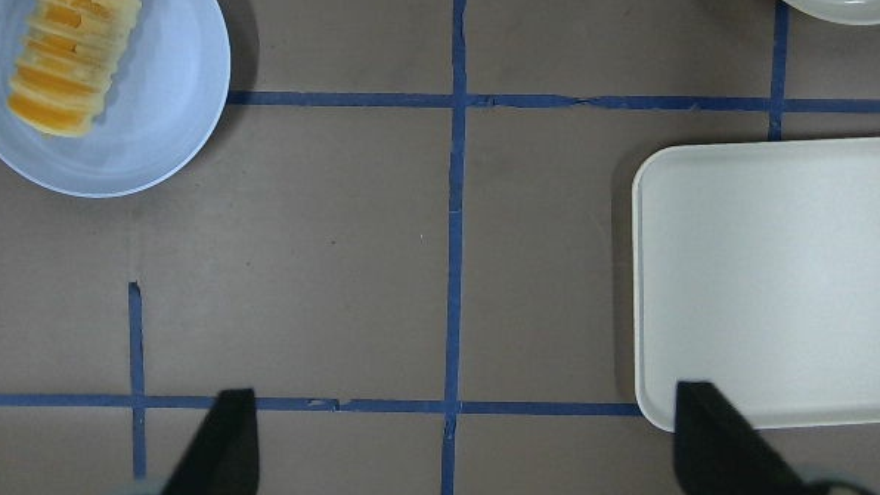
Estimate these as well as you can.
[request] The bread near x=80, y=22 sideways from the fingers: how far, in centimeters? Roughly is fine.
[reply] left: 24
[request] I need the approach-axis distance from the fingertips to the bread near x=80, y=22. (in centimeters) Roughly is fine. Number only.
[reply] 32
